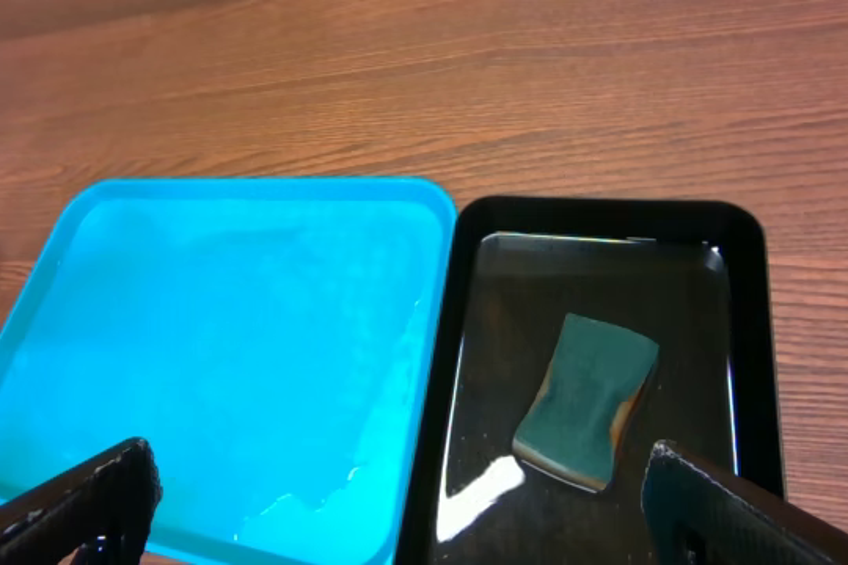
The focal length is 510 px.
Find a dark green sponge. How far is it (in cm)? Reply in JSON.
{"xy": [583, 399], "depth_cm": 29.3}
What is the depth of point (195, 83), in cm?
58.2
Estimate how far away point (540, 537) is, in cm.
29.2
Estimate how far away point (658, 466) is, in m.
0.089
